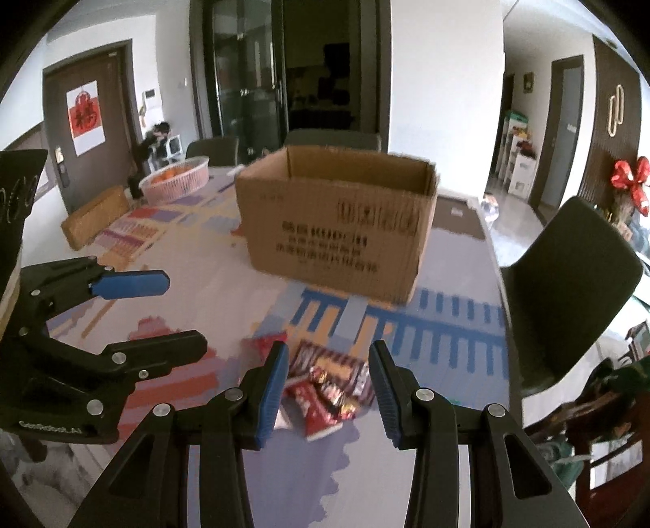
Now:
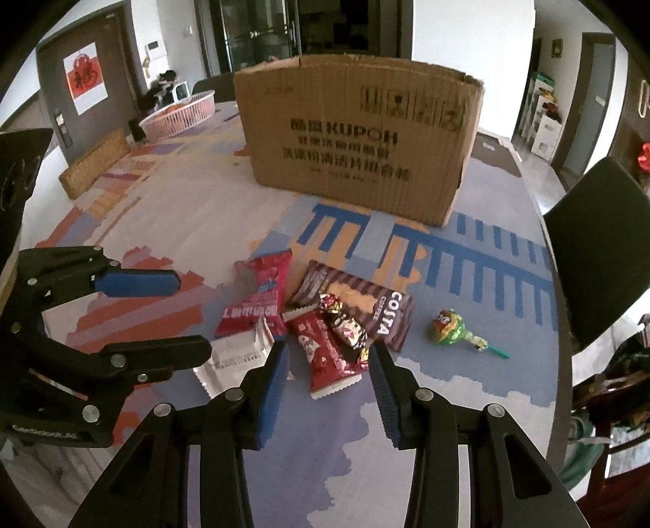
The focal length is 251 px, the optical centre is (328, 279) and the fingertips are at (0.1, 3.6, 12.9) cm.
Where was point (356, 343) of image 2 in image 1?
[336, 402]
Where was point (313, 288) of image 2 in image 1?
[304, 362]
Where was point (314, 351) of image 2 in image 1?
[307, 409]
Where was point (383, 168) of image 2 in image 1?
[357, 263]
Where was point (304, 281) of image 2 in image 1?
[297, 357]
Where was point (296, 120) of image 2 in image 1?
[286, 223]
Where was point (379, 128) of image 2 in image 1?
[353, 233]
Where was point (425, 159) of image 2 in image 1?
[389, 257]
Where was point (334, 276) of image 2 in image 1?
[320, 352]
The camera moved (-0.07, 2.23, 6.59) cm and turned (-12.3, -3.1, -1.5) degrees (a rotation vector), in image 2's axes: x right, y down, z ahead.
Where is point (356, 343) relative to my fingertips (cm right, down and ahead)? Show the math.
Same point in image 1: (336, 402)
Lens distortion: too large to triangulate
Estimated depth ≈ 15.1 cm
Right of the camera = (x - centre x) × depth / focal length = (356 - 328) × 15.1 / 251 = 1.7 cm
Down from the camera = (y - centre y) × depth / focal length = (343 - 279) × 15.1 / 251 = 3.9 cm
Offset = (right, down, depth) - fingertips = (1.7, 3.9, 15.1) - (0.1, 3.6, 12.9) = (1.6, 0.3, 2.2) cm
If I closed now, would that point be between the fingertips? no
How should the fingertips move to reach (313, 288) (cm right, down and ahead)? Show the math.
Same point in image 1: (304, 362)
Lens distortion: too large to triangulate
Estimated depth ≈ 18.8 cm
Right of the camera = (x - centre x) × depth / focal length = (313 - 328) × 18.8 / 251 = -1.1 cm
Down from the camera = (y - centre y) × depth / focal length = (288 - 279) × 18.8 / 251 = 0.7 cm
Offset = (right, down, depth) - fingertips = (-1.1, 0.7, 18.8) - (0.1, 3.6, 12.9) = (-1.2, -2.9, 5.9) cm
If I closed now, would that point be between the fingertips? no
